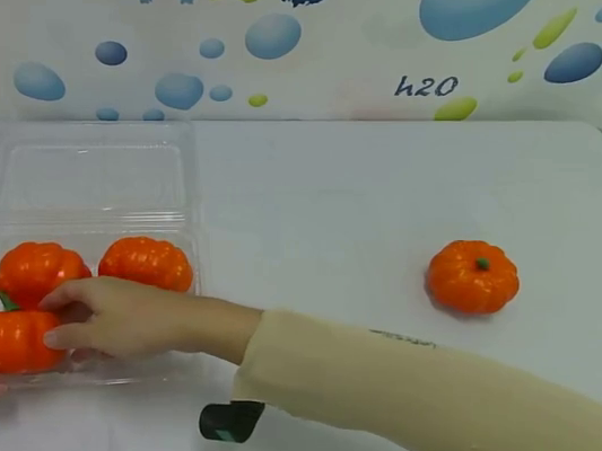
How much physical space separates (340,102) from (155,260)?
0.373 m

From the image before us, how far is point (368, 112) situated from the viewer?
734 mm

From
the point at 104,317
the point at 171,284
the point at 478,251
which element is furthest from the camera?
the point at 478,251

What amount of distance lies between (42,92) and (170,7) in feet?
0.625

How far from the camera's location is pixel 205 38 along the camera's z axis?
1.872 ft

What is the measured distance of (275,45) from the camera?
595 millimetres

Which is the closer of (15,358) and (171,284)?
(15,358)

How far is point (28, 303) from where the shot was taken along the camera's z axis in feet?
1.381

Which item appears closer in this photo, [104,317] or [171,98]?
[104,317]

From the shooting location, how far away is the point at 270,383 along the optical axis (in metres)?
0.323

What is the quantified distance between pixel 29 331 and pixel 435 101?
1.929 ft

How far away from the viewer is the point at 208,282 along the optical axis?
0.549 m

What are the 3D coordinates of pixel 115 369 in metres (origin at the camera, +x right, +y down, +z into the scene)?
(-0.162, 0.141, 0.451)

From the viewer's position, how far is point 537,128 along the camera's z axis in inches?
31.66

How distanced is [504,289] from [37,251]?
1.432 ft

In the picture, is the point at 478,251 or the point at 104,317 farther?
the point at 478,251

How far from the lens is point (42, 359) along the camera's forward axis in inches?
15.19

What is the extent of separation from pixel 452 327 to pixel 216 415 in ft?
0.987

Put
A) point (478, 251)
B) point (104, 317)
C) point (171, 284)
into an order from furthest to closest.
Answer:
point (478, 251) > point (171, 284) > point (104, 317)

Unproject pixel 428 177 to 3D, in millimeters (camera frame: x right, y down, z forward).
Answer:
(151, -64, 697)

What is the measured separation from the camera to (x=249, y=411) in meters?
0.353

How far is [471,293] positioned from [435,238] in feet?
0.364

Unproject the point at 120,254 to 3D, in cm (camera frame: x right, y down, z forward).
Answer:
(-15.7, 2.7, 45.3)
